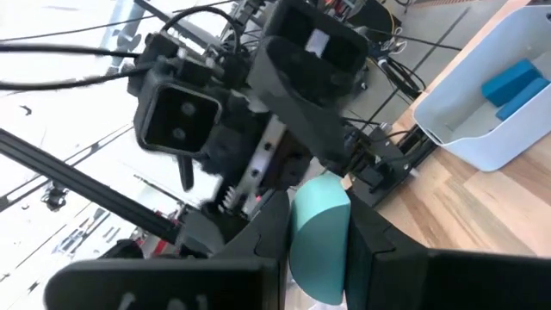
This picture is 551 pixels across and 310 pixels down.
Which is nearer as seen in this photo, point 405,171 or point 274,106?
point 274,106

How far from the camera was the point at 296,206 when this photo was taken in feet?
0.305

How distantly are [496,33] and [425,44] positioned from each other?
2.652m

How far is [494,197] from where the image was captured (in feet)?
1.143

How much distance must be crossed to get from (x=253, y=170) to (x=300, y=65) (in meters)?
0.075

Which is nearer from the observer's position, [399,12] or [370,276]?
[370,276]

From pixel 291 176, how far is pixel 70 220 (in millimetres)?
4064

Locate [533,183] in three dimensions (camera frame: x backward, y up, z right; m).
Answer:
(-0.319, -0.031, 0.293)

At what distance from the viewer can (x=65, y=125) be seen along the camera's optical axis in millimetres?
3167

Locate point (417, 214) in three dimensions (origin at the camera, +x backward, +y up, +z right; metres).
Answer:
(-0.444, -0.093, 0.221)

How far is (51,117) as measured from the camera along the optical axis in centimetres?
305.0

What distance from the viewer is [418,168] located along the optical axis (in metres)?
0.501

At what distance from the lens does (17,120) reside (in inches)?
109.93

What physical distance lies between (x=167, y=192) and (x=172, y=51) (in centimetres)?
422.8

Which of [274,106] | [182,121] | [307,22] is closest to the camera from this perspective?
[274,106]

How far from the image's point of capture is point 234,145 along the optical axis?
189mm

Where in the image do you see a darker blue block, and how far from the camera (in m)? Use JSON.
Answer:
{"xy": [515, 82], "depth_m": 0.382}

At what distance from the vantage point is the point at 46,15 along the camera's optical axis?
272.6cm
